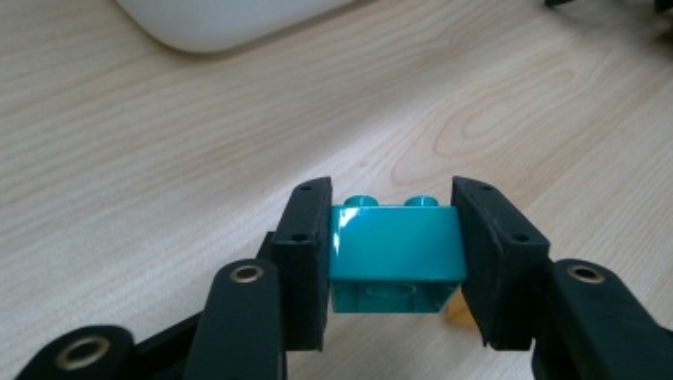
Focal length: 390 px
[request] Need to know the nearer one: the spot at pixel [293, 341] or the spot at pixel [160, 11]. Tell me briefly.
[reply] Going with the spot at pixel [293, 341].
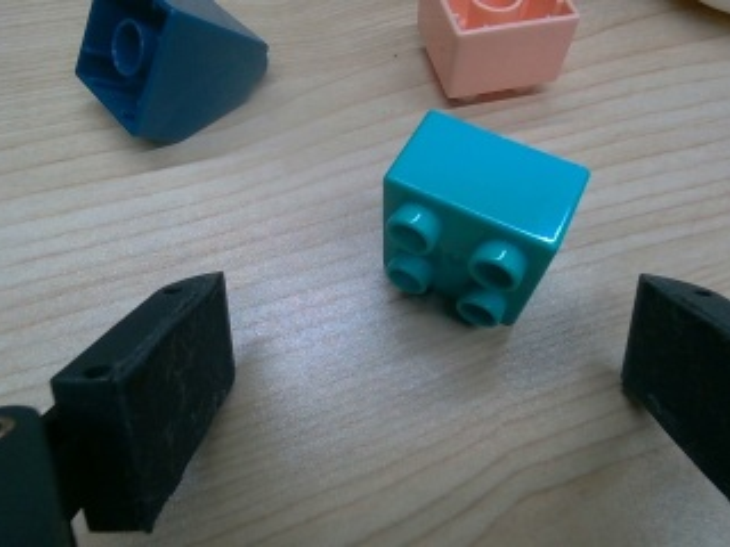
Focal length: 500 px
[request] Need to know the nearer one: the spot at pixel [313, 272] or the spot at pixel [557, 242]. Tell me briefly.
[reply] Going with the spot at pixel [557, 242].
